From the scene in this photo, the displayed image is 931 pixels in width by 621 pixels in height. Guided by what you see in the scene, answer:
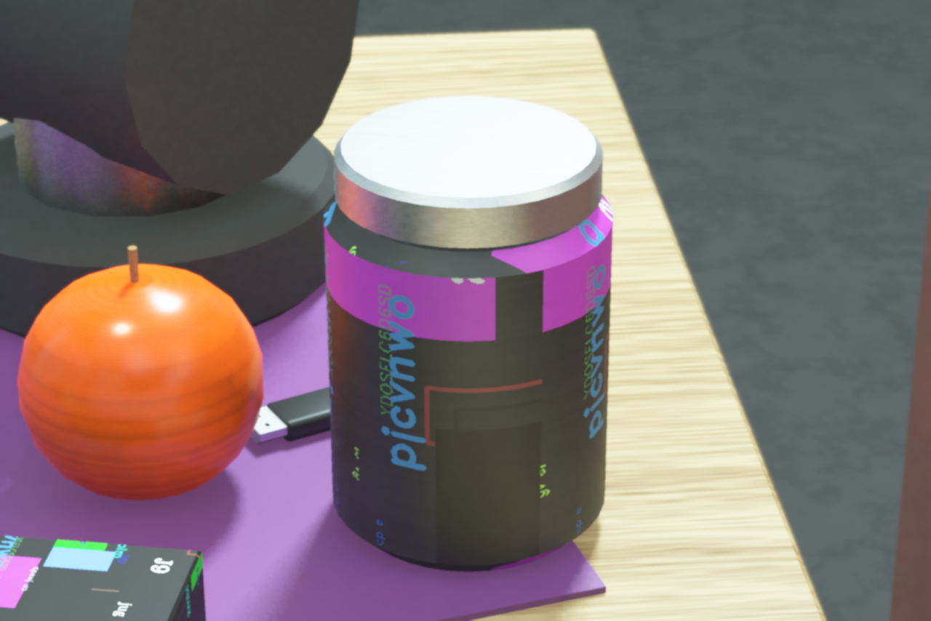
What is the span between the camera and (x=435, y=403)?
62.6 centimetres

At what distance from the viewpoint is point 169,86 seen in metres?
0.73

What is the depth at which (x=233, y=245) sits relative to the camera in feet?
2.50

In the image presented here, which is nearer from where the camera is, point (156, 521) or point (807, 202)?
point (156, 521)

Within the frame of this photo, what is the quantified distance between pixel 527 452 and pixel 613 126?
32.2 centimetres

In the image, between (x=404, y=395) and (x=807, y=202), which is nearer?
(x=404, y=395)

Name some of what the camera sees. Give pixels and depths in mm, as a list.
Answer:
- jar [468, 331]: 615 mm

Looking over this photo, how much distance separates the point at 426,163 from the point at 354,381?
6.2cm

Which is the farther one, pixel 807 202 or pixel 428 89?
pixel 807 202

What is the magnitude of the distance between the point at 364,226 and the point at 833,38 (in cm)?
280.7

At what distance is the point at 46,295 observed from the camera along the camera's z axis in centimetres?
76.0

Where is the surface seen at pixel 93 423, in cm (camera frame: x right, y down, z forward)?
(-10.0, 3.0, 65.3)

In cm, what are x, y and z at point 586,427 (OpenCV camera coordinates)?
(3.2, 3.1, 64.7)

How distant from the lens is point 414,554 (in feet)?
2.13

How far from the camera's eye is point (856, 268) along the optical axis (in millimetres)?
2710

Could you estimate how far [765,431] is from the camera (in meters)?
2.39

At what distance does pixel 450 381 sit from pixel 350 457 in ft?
0.15

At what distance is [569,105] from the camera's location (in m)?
0.95
